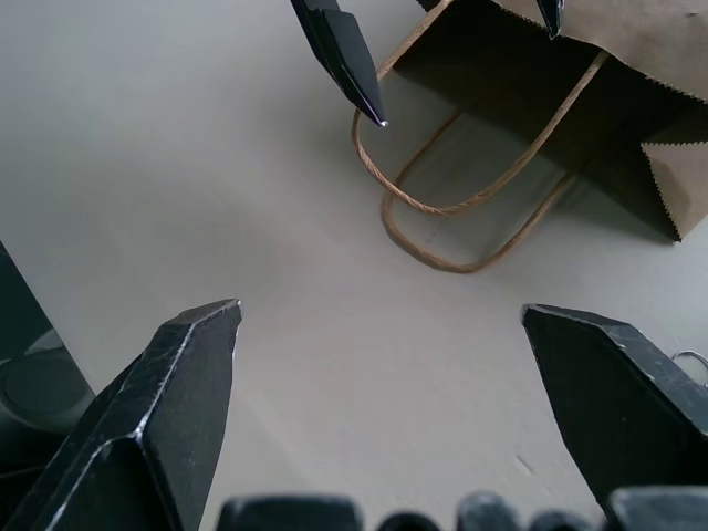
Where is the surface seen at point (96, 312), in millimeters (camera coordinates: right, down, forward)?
(-137, 26, 235)

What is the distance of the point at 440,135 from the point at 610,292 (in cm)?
13.2

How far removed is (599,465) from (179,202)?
25.0 centimetres

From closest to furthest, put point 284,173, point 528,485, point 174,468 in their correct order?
1. point 174,468
2. point 528,485
3. point 284,173

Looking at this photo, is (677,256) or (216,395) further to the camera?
(677,256)

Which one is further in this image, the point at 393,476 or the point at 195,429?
the point at 393,476

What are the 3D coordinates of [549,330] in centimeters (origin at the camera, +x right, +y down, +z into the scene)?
(4.3, 1.4, 9.4)

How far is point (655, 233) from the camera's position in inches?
9.08

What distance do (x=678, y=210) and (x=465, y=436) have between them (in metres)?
0.157

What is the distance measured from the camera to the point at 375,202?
0.837 ft

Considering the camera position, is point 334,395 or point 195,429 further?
point 334,395

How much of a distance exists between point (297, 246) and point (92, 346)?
0.394 ft

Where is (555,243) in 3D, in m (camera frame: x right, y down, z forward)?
(0.111, -0.011, 0.234)

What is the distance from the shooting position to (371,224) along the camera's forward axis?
0.818 feet

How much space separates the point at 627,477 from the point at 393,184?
209 mm

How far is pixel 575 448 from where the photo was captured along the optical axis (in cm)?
8.3

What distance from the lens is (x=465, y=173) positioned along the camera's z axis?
0.849 feet

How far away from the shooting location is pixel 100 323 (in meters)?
0.233

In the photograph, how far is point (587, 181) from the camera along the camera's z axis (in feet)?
0.813

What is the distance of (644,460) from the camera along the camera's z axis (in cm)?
6.4

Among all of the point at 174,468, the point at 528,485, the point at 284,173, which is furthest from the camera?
the point at 284,173

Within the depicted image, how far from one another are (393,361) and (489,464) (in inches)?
2.40

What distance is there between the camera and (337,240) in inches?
9.61
